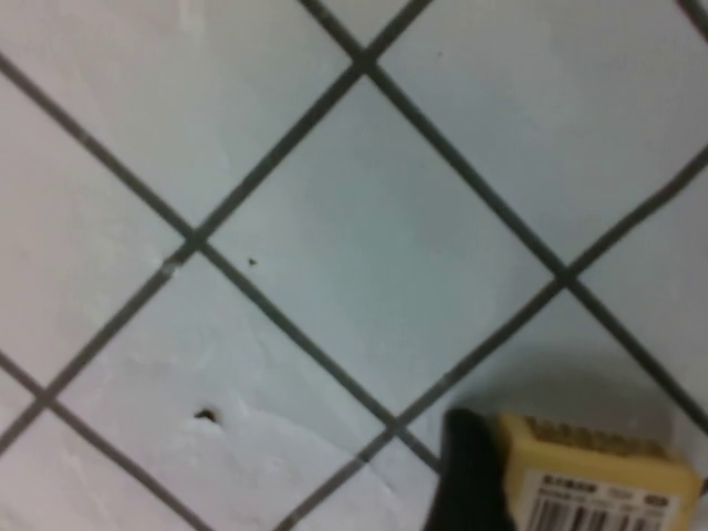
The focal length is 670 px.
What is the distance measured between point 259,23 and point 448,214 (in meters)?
0.05

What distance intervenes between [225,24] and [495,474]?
0.08 m

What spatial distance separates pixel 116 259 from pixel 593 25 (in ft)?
0.30

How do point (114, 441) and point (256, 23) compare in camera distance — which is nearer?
point (256, 23)

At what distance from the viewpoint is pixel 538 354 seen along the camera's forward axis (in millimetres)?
129

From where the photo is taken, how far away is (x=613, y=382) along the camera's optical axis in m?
0.13

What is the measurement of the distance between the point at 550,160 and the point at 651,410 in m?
0.05

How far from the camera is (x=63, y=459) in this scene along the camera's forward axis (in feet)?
0.45

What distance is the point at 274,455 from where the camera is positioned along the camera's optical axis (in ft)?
0.45

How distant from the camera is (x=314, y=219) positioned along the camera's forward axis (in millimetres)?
122

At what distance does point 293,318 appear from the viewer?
0.418ft

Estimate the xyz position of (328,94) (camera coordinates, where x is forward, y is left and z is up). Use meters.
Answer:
(0.116, 0.004, 0.032)

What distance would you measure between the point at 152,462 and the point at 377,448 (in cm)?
4.6

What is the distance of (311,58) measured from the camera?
11.5 cm

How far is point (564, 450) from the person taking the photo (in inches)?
4.45

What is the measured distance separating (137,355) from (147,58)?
0.06 m

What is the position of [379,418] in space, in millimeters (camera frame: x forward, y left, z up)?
(133, -6, -28)

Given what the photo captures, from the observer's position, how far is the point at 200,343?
0.13 meters

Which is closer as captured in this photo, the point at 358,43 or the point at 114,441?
the point at 358,43

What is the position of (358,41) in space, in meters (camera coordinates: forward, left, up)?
(0.114, -0.001, 0.040)
